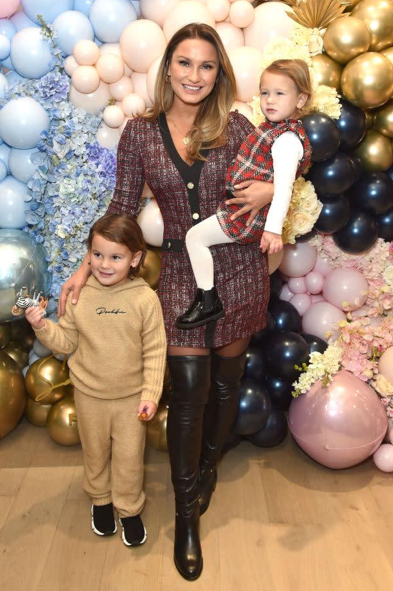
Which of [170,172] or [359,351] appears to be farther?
[359,351]

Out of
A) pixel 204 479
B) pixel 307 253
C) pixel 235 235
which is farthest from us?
pixel 307 253

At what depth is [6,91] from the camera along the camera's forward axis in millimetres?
2501

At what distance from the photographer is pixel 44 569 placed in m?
2.00

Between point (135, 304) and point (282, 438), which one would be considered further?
point (282, 438)

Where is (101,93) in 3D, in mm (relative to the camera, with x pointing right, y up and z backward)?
(-425, 901, -2556)

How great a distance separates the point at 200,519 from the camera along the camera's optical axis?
7.37 feet

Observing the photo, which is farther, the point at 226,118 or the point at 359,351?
the point at 359,351

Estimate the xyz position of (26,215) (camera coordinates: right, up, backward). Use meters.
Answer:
(-0.77, 0.36, -2.60)

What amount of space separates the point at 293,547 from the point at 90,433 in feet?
2.81

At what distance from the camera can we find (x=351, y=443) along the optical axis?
2.39 m

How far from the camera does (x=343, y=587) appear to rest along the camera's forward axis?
1943 mm

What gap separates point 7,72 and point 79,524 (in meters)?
1.99

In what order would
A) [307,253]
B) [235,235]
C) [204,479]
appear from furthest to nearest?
[307,253] → [204,479] → [235,235]

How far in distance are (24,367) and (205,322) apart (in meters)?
1.39

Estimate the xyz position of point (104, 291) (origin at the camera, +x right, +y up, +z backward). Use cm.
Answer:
(-32, 1, -197)

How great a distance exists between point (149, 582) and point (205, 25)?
1863mm

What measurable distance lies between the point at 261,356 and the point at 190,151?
1.10m

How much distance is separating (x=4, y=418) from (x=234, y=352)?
118 cm

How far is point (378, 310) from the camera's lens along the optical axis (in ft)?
9.10

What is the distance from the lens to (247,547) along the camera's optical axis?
6.91 feet

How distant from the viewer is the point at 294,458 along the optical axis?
2.62 m

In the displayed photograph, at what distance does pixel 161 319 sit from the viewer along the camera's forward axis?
1.96 meters
